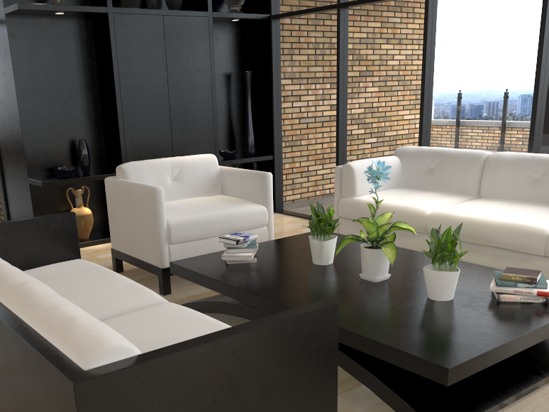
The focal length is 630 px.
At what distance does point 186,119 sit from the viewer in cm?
626

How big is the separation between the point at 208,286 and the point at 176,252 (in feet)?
2.83

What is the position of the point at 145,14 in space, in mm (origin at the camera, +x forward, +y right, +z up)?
(5875, -1164, 1706)

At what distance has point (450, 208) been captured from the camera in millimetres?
4347

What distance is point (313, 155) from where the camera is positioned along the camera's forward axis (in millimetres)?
6585

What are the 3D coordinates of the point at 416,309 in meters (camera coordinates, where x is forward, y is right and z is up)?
(2.88, 0.65, -0.48)

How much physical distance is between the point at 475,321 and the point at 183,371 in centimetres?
164

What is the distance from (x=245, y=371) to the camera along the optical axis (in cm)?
162

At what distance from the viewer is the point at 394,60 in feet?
18.5

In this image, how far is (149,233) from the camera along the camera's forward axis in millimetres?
4290

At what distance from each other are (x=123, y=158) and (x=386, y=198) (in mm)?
2535

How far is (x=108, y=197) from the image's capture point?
186 inches

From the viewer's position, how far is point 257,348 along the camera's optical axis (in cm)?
164

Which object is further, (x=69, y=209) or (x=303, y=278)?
(x=69, y=209)

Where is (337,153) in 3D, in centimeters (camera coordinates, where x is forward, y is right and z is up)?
(624, 61, 50)

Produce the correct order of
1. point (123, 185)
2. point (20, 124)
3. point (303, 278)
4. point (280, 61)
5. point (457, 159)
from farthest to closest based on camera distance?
point (280, 61)
point (20, 124)
point (457, 159)
point (123, 185)
point (303, 278)

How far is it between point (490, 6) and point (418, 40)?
0.67 metres

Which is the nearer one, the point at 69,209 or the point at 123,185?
the point at 123,185

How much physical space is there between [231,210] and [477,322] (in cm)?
224

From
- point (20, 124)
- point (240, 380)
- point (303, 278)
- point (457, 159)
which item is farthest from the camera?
point (20, 124)

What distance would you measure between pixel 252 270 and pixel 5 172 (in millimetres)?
3740

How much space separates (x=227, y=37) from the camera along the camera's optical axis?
270 inches

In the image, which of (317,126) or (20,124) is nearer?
(20,124)
